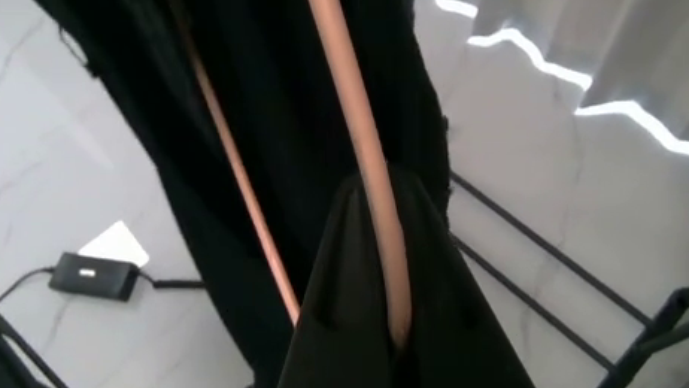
range to the surface at (x=662, y=242) ... 1.17 metres
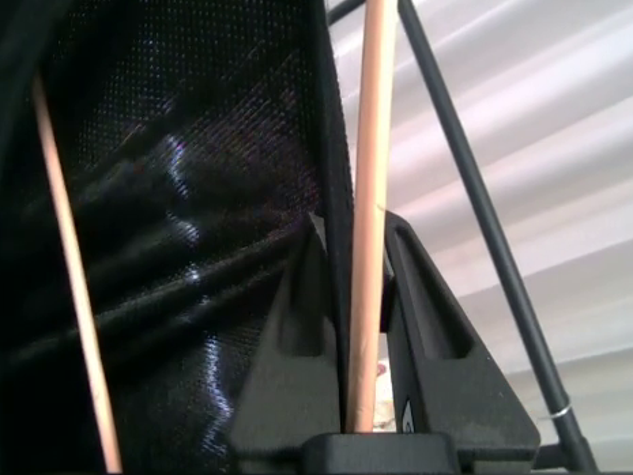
range to the surface at (x=437, y=168) ... 1.17 metres
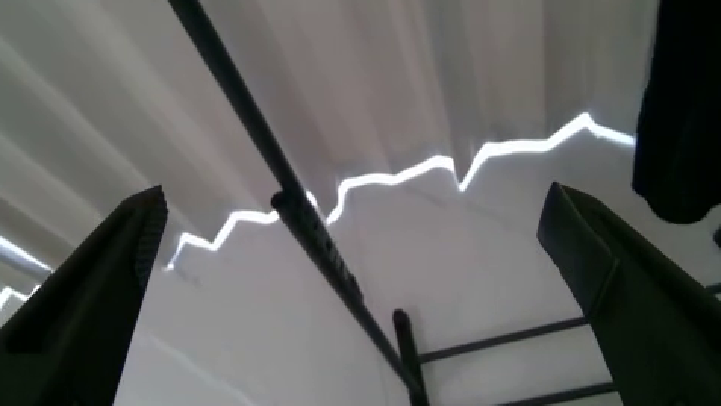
range to the surface at (x=297, y=155) ... 1.28 metres
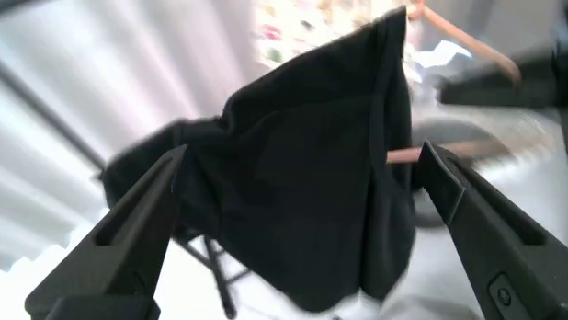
range to the surface at (x=199, y=289) ... 1.23 metres
